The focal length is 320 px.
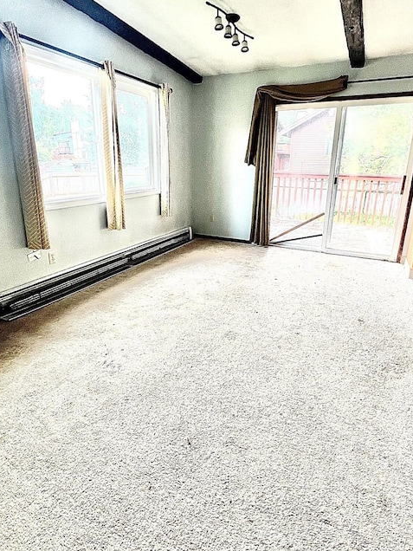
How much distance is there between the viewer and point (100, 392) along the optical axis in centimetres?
178

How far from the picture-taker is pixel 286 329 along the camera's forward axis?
2406mm

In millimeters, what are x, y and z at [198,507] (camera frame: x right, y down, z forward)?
(-27, 836, 1218)

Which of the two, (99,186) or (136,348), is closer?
(136,348)

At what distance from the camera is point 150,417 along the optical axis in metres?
1.63

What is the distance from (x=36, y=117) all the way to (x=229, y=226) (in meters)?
3.01

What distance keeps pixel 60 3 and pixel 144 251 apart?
250 cm

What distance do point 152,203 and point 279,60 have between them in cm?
240

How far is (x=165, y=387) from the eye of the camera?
71.9 inches

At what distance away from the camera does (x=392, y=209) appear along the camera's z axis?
14.8ft

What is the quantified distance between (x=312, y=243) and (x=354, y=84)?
6.93ft

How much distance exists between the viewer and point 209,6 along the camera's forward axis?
272cm

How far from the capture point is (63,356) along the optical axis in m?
2.09

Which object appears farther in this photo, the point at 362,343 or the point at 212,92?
the point at 212,92

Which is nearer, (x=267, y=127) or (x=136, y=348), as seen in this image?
(x=136, y=348)

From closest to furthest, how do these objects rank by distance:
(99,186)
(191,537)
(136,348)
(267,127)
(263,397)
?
(191,537) < (263,397) < (136,348) < (99,186) < (267,127)

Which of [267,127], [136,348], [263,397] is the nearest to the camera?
[263,397]

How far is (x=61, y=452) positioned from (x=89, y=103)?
3000 millimetres

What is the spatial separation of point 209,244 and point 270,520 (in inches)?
151

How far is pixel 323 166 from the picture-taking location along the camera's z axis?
184 inches

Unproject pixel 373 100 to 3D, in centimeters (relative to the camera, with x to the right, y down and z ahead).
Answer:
(201, -211, 360)

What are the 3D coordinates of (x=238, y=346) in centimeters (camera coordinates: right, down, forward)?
(22, 47, 220)

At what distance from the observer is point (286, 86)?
386cm
